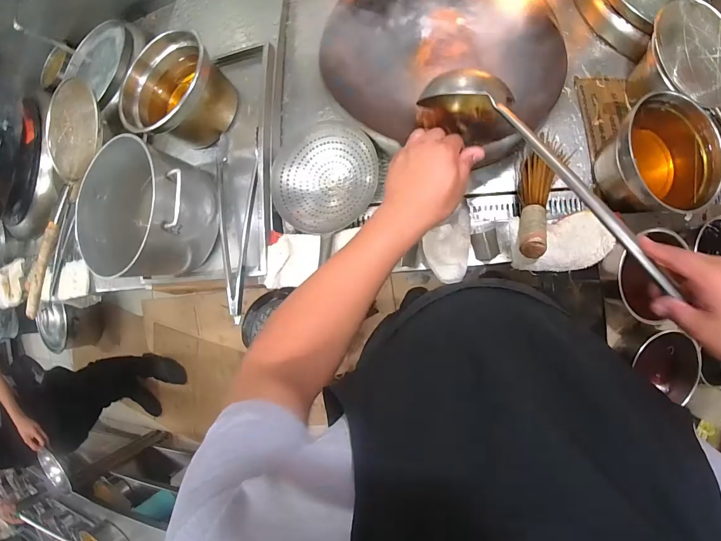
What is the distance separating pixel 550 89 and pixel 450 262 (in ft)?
1.156

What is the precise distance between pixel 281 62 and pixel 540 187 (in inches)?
26.84

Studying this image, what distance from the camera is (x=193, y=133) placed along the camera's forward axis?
2.550 feet

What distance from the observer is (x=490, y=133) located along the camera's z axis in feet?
1.996

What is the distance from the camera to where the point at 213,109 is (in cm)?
76.8

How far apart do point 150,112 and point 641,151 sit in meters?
1.116

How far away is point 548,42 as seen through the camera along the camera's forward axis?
0.558 metres

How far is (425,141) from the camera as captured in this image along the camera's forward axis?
46.0 cm

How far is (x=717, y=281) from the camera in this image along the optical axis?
237 mm

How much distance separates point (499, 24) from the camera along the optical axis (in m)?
0.607

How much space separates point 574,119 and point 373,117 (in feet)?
1.617

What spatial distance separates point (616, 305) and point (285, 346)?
66.7 centimetres

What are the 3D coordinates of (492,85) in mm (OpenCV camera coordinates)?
(183, -269, 498)

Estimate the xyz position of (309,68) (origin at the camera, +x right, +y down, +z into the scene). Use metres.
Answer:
(-0.145, -0.483, 0.863)

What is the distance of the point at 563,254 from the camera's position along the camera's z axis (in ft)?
2.255

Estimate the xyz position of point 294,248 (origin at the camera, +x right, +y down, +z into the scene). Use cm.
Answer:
(-13.4, -4.3, 78.3)

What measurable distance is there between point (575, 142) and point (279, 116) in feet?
2.279

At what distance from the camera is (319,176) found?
0.852m
